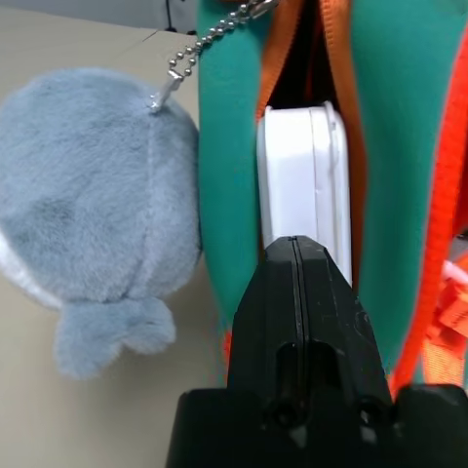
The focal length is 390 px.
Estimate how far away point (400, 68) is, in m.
0.108
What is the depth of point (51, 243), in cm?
11.8
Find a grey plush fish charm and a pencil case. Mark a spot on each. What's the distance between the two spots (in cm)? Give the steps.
Grey plush fish charm: pixel (79, 244), depth ≈ 12.0 cm
Pencil case: pixel (304, 175), depth ≈ 12.2 cm
Offset in the image plane ≈ 7.3 cm
Depth offset = 12.2 - 12.0 = 0.2 cm
Straight-line distance = √(offset in the image plane² + depth offset²) = √(7.3² + 0.2²) = 7.3 cm
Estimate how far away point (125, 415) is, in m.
0.229
